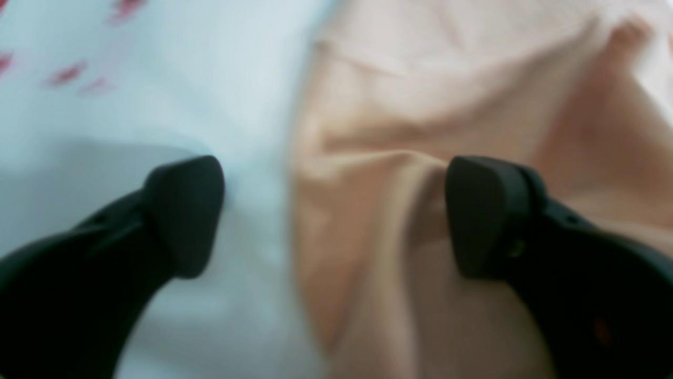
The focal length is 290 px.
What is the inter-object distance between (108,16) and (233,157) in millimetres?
76

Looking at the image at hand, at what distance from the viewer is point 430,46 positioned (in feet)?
0.423

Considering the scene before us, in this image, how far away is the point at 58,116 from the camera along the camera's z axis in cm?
10.8

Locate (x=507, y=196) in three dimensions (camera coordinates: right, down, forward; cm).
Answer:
(3.9, 0.1, 6.7)

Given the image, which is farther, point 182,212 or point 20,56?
point 20,56

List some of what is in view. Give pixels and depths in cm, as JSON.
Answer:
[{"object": "T-shirt", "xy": [420, 131], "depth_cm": 10.7}]

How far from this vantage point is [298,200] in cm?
9.9

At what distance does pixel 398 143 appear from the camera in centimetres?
10.6

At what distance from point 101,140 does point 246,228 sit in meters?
0.065

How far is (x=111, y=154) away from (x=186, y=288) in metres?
0.059

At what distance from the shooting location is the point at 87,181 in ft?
0.352

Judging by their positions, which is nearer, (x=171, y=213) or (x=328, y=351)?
(x=171, y=213)

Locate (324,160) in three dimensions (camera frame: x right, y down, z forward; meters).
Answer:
(-0.006, -0.011, 0.101)

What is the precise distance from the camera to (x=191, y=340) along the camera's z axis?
10.8cm

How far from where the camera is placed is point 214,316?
110 millimetres

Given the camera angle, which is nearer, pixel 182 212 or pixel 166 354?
pixel 182 212

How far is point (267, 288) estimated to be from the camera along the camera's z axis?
113 mm

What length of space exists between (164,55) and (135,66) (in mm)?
12
